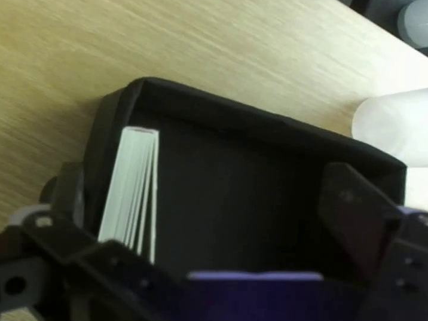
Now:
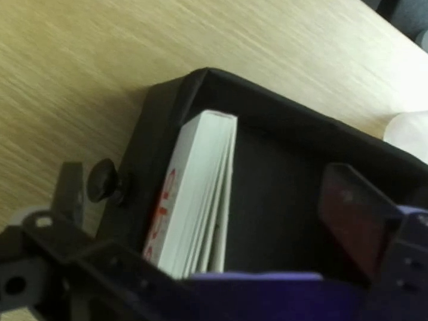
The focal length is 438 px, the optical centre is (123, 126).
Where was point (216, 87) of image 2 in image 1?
[160, 94]
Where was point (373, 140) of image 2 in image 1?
[329, 133]
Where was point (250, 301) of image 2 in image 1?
on the gripper
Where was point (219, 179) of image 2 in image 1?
[144, 195]
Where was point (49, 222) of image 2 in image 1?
on the gripper
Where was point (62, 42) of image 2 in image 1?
[9, 61]
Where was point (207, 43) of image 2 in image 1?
[159, 47]
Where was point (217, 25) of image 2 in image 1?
[169, 28]
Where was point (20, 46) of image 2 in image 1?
out of view
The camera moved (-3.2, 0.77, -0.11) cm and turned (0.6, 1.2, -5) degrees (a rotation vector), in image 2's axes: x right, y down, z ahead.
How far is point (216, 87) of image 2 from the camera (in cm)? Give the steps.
In image 1: (160, 94)
Lens distortion: small
Corrected for the turn = (160, 94) rotated by (-0.6, -1.2, 5) degrees = (153, 102)
Disparity in x = 153 - 216 = -63 px
Pixels from centre = 153 - 123 = 30 px
Depth = (focal length * move right - pixels from centre * move ahead) / disparity = (438 * (-3.2) - 30 * (-0.11)) / (-63) = (-1401.6 - (-3.3)) / (-63) = -1398.3 / (-63) = 22.2 cm
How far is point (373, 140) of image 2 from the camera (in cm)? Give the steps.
In image 1: (329, 133)
Lens distortion: small
Corrected for the turn = (329, 133) rotated by (-0.6, -1.2, 5) degrees = (316, 155)
Disparity in x = 316 - 373 = -57 px
Pixels from centre = 316 - 123 = 193 px
Depth = (focal length * move right - pixels from centre * move ahead) / disparity = (438 * (-3.2) - 193 * (-0.11)) / (-57) = (-1401.6 - (-21.23)) / (-57) = -1380.37 / (-57) = 24.2 cm
